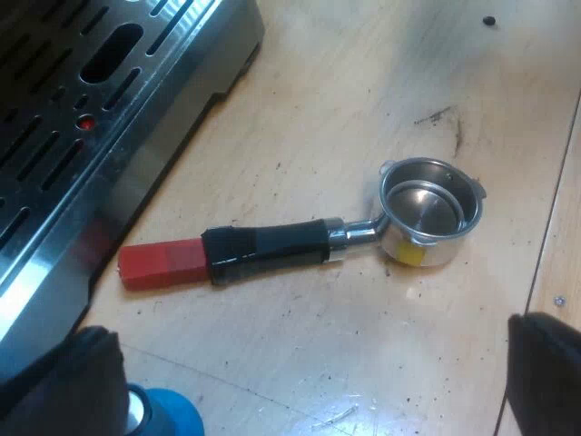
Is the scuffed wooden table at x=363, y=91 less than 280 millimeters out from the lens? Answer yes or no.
no
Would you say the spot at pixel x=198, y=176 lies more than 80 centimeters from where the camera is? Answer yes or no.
no
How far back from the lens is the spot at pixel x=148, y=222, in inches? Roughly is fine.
14
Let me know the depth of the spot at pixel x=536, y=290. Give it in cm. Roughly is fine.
33
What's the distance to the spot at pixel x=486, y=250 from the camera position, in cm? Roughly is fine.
34
